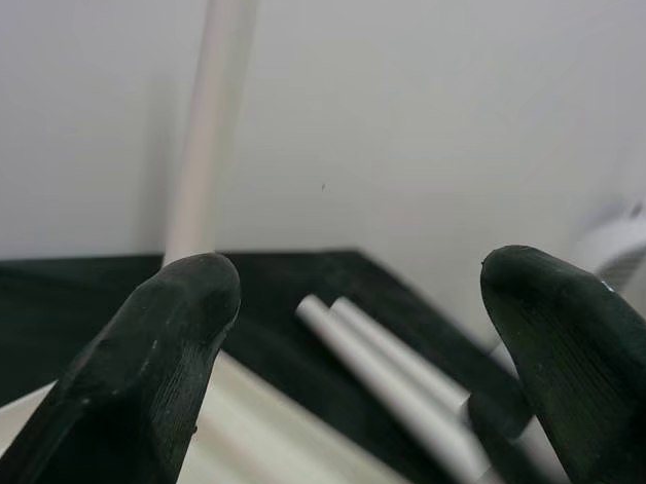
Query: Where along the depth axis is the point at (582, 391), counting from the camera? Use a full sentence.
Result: The estimated depth of the point at (582, 391) from the camera is 0.068 meters.
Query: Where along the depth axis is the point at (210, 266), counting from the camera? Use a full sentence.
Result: The estimated depth of the point at (210, 266) from the camera is 0.088 meters.
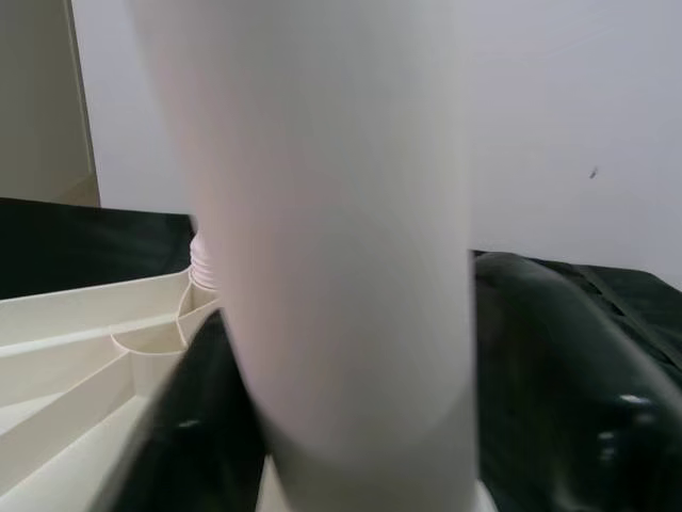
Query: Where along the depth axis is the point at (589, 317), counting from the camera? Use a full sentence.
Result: The estimated depth of the point at (589, 317) from the camera is 0.061 meters.
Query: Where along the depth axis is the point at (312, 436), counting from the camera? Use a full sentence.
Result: The estimated depth of the point at (312, 436) from the camera is 0.060 meters.
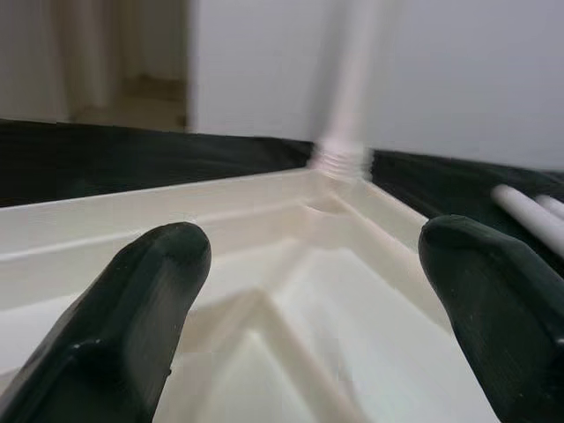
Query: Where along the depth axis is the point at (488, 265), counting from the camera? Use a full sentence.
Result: The estimated depth of the point at (488, 265) from the camera is 0.071 meters.
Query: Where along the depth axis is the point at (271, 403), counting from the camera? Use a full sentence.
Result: The estimated depth of the point at (271, 403) from the camera is 0.178 meters.
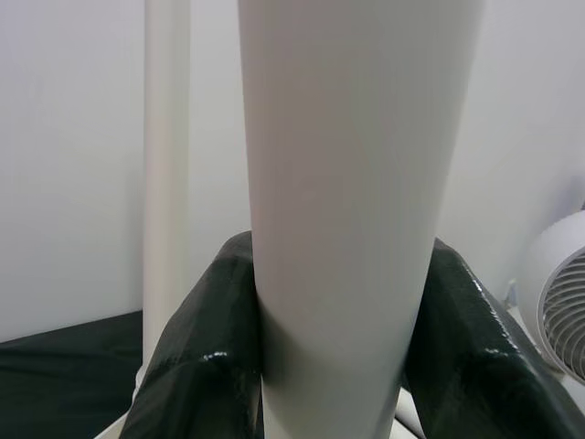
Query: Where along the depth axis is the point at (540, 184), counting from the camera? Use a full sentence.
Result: The estimated depth of the point at (540, 184) from the camera is 0.858 meters.
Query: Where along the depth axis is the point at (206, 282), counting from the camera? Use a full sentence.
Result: The estimated depth of the point at (206, 282) from the camera is 0.066 meters.
